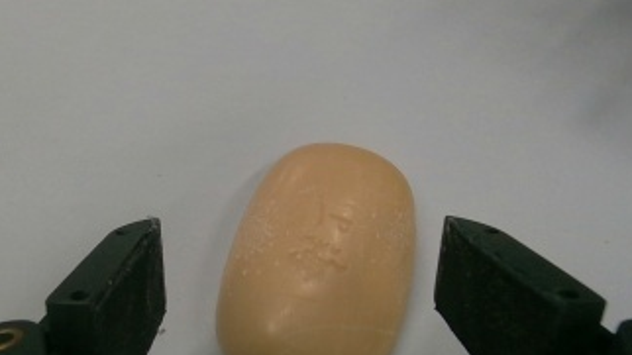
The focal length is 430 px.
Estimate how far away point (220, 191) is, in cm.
17.3
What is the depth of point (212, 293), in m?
0.15
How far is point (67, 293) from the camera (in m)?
0.07
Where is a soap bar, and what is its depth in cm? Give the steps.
Pixel: (316, 271)
Edge pixels: (231, 251), (408, 295)
Apparent size = sqrt((408 - 231)^2 + (295 - 251)^2) = 182 px
Real size ≈ 5.7 cm
Distance = focal length * real size / apparent size = 430 * 5.7 / 182 = 13.5 cm
